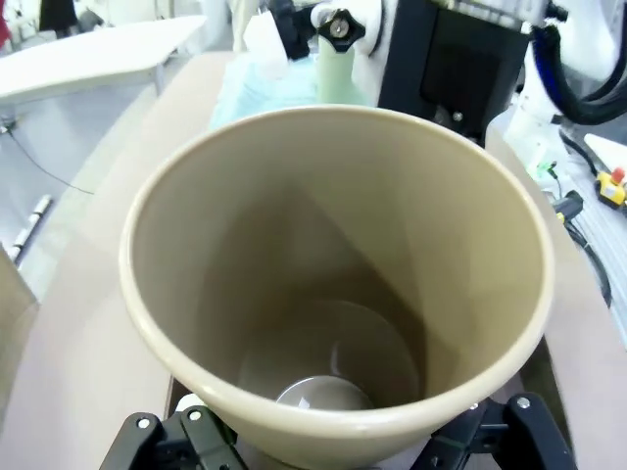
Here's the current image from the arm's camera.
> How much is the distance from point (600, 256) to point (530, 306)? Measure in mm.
757 mm.
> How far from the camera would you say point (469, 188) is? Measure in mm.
100 mm.
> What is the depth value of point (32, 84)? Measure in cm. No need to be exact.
72 cm.
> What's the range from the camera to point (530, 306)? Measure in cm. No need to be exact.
7 cm.
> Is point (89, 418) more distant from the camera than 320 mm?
No.
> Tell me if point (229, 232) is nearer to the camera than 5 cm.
No.
